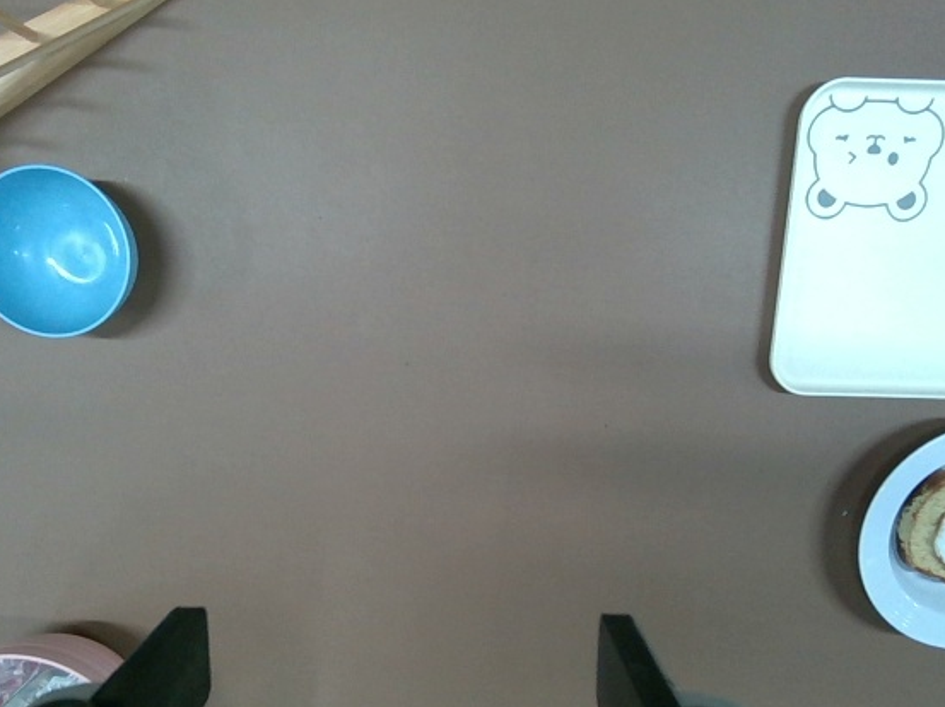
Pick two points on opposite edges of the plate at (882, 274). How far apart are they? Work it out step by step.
Real size ≈ 27.0 cm
Edge pixels: (879, 79), (879, 395)
Size in the image = 395 - 79 = 316 px
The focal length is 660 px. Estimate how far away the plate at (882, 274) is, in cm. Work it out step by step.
Distance = focal length * real size / size in the image = 660 * 27.0 / 316 = 56.4 cm
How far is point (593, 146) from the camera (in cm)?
55.9
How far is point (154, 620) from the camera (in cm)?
64.2
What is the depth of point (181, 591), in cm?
63.6
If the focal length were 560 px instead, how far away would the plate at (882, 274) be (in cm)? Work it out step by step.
Distance = focal length * real size / size in the image = 560 * 27.0 / 316 = 47.8 cm
